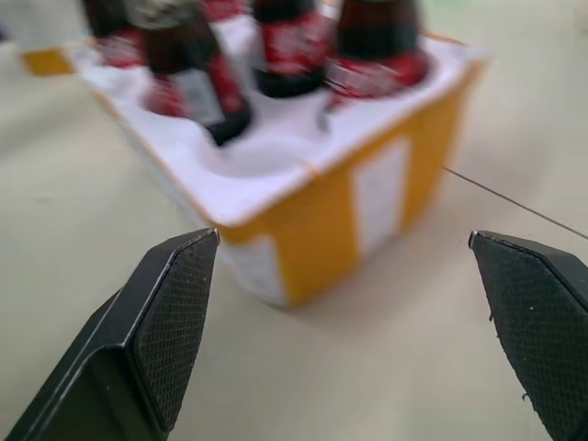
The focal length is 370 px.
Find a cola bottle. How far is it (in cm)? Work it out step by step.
Position in the image: (197, 89)
Edges: (153, 86), (222, 54)
Span in the image = sqrt((222 - 153)**2 + (86 - 54)**2) = 76 px
Physical span ~ 4.3 cm
Distance from the camera = focal length * physical span / span in the image = 370 * 4.3 / 76 = 20.9 cm
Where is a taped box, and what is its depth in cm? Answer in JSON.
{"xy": [282, 197], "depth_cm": 14.9}
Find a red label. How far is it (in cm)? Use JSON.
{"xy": [295, 45], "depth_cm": 22.7}
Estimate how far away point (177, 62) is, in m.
0.19
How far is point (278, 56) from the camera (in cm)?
23.1
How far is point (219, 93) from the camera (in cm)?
21.2
